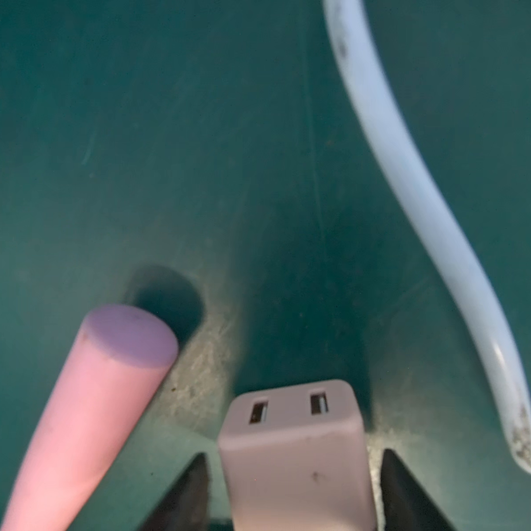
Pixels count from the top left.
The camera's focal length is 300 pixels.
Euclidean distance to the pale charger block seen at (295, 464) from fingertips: 1.8 cm
